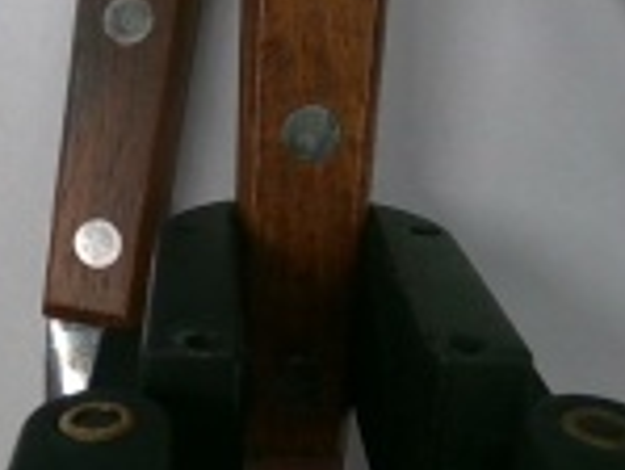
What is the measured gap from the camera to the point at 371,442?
0.089 meters

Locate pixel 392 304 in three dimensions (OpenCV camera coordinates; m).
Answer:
(0.007, 0.006, 0.083)

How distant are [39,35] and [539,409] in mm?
78

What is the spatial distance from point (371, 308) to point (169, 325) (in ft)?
0.073

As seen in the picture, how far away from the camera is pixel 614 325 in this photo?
0.120 meters

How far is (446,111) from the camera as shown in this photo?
117 millimetres

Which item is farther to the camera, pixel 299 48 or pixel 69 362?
pixel 69 362

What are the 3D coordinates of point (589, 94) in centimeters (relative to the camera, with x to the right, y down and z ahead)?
(3.4, -1.7, 11.7)

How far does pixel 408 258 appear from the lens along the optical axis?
85 mm

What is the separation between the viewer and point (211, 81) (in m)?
0.116

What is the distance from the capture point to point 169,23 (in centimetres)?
10.5

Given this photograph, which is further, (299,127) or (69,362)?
(69,362)

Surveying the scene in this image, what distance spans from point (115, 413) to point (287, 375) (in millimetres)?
25

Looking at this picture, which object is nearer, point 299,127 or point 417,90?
point 299,127

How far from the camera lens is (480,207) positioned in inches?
4.65

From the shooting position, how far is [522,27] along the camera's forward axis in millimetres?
116

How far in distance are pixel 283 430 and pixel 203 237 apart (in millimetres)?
21

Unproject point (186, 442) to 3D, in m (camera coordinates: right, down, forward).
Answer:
(-0.010, 0.017, 0.072)

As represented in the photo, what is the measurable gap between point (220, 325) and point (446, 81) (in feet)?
0.181

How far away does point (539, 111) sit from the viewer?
0.384 feet

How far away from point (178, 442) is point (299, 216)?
0.084 ft
